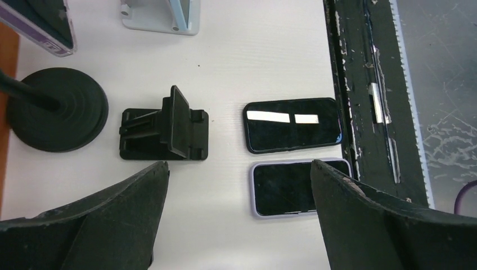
For the small white folding stand at <156, 14> versus the phone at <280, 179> in the camera frame, the vertical direction is up.
To place the black wedge stand at <164, 134> at the phone, the robot would have to move it horizontally to the right in the image.
If the robot picked up the small white folding stand at <156, 14>, it would carry it to the phone by moving it to the right in the frame.
In image terms, the vertical direction the small white folding stand at <156, 14> must move to reach the black wedge stand at <164, 134> is down.
